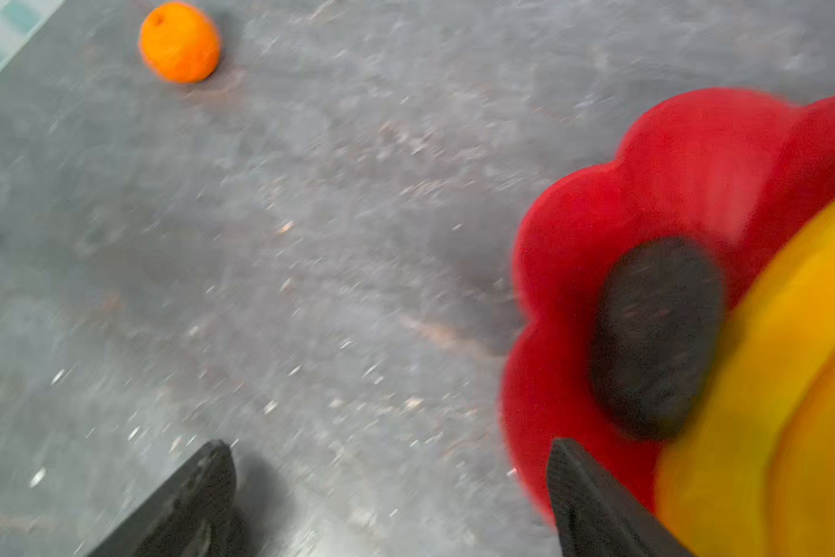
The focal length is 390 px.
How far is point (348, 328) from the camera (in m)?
0.248
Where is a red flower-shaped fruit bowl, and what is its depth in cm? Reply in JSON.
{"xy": [730, 164], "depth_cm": 20.6}
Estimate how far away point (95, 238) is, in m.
0.311
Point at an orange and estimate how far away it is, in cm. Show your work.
Pixel: (178, 39)
Opposite edges: (153, 70), (206, 17)
Size in pixels = √((206 - 153)² + (70 - 17)²) = 75 px
True size ≈ 6.0 cm
Distance = focal length · true size / size in pixels = 390 · 6.0 / 75 = 31.2 cm
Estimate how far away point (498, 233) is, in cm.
24.8
